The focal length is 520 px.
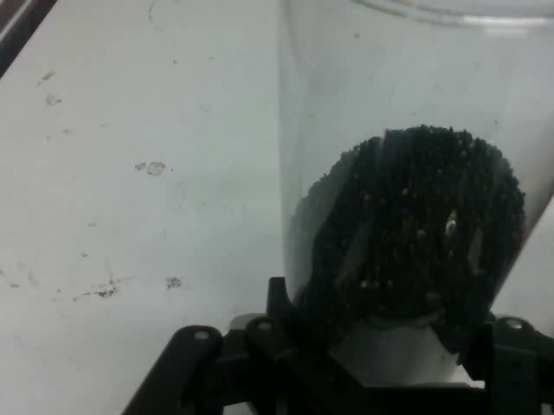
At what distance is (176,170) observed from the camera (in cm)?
33.7

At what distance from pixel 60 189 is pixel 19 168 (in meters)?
0.04

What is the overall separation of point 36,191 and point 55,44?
18.2 cm

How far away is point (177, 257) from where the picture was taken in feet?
0.95

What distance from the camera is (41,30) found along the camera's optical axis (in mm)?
474

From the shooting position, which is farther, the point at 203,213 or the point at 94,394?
the point at 203,213

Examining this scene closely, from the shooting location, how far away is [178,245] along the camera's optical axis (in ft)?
0.97

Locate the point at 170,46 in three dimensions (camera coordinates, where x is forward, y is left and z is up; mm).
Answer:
(440, 90, 135)

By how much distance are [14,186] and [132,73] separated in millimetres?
133

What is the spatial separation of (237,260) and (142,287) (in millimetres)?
52

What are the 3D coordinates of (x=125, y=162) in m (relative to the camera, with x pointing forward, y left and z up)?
(0.347, 0.101, 0.030)

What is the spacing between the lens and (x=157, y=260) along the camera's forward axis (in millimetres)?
289

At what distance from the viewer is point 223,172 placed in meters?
0.33

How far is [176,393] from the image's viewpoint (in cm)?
10.2

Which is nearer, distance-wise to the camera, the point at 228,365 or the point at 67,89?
the point at 228,365

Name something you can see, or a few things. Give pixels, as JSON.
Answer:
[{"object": "jar", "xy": [416, 174]}]

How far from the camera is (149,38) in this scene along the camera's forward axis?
1.479ft

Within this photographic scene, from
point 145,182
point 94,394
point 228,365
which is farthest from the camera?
point 145,182
